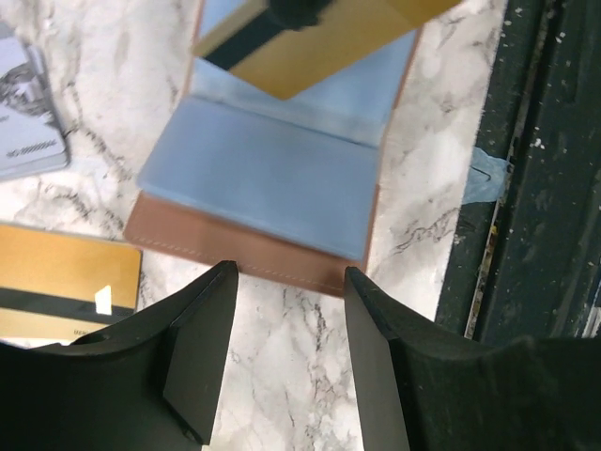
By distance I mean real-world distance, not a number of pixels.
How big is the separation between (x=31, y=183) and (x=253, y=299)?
130 millimetres

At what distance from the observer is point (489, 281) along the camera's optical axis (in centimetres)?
22.1

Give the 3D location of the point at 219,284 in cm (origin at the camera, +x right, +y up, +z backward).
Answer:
(-2.7, -1.8, -12.0)

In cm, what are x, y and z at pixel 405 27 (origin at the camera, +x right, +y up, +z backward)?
(3.5, 6.9, -12.5)

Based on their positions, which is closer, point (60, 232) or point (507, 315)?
point (60, 232)

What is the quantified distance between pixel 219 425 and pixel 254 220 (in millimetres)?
155

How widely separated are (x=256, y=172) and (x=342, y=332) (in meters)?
0.11

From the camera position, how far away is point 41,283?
0.20 meters

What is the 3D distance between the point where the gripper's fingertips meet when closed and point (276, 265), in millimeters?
7

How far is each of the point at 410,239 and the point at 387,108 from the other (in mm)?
73

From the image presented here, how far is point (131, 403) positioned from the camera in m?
0.06

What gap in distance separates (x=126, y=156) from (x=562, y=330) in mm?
271

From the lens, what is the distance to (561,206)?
0.21m

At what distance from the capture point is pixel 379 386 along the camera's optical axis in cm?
7.7

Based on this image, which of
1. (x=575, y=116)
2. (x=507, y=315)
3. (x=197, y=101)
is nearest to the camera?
(x=197, y=101)

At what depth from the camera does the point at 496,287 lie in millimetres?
217

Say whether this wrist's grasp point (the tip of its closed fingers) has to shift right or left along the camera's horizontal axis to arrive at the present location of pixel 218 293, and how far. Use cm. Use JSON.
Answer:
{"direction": "left", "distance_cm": 2.1}

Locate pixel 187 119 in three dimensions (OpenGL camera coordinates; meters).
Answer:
(-0.049, 0.046, -0.155)

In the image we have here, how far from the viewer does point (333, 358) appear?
0.22m

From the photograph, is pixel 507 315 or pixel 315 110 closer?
pixel 315 110

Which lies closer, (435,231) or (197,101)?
(197,101)

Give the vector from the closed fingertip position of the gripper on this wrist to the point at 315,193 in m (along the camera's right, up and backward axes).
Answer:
(0.011, 0.034, -0.006)

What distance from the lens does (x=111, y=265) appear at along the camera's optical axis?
0.20 metres

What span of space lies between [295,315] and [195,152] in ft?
0.36

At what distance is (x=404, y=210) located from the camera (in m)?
0.20

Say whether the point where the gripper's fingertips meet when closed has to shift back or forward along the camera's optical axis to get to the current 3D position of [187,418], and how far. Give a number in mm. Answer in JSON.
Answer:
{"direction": "back", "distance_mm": 60}

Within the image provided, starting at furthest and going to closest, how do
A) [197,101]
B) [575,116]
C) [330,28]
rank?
[575,116], [197,101], [330,28]
